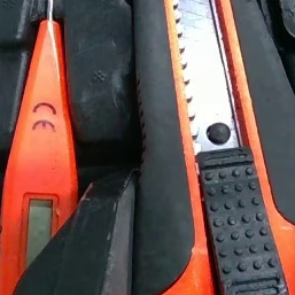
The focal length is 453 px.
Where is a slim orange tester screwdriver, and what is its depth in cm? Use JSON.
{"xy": [38, 159], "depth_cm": 10.5}
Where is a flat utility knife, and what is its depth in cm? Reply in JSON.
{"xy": [221, 146], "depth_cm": 10.4}
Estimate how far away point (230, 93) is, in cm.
11.1
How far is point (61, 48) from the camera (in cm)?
11.9
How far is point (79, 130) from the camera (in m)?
0.11
